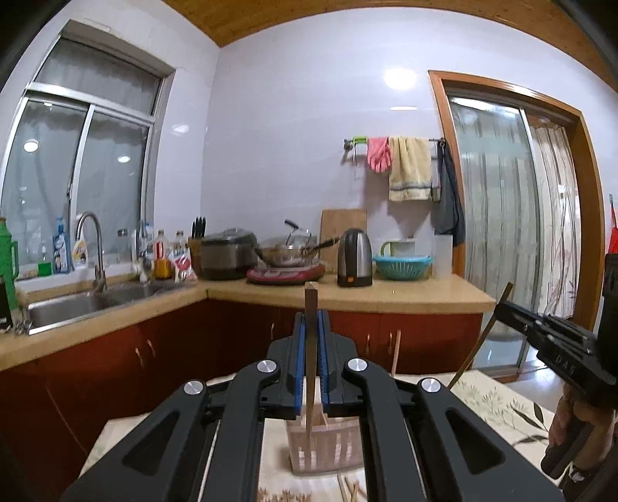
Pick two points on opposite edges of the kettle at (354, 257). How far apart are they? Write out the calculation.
Actual size ~ 14.1 cm
Edges: (337, 257), (372, 257)
Apparent size = 372 - 337 = 35 px
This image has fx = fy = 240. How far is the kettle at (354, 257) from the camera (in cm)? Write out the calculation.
Distance = focal length * actual size / apparent size = 240 * 14.1 / 35 = 96.7 cm
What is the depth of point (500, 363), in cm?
130.3
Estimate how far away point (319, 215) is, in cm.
136.9
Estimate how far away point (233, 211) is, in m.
1.548
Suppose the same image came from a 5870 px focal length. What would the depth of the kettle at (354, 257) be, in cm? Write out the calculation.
Distance = focal length * actual size / apparent size = 5870 * 14.1 / 35 = 2364.8 cm
